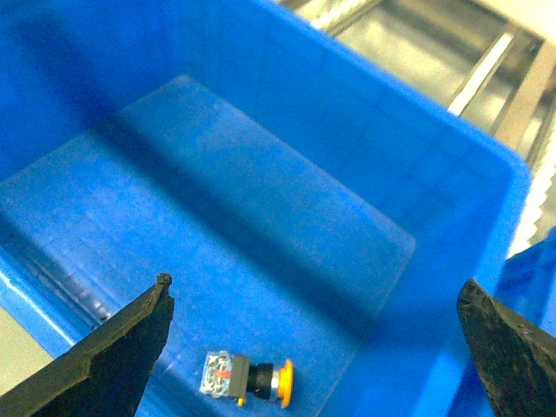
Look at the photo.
[INFO] depth at the spot at pixel (125, 290): 343 mm.
[INFO] camera range to the spot at pixel (393, 274): 399 mm.
[INFO] the spot at pixel (432, 386) z-depth: 193 mm.
[INFO] the spot at pixel (125, 290) → the spot at pixel (374, 342) length: 248 mm.
[INFO] the spot at pixel (535, 294) depth estimate: 252 mm.
